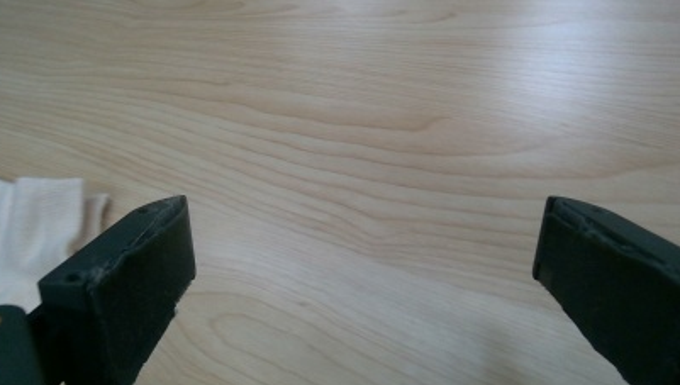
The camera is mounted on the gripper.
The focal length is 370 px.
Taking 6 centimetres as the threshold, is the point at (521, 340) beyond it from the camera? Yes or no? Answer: Yes.
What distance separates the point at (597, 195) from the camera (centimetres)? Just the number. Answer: 14.7
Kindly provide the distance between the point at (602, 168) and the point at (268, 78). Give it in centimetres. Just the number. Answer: 18.2
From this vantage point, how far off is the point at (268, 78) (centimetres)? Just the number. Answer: 22.9
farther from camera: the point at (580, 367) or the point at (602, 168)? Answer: point at (602, 168)
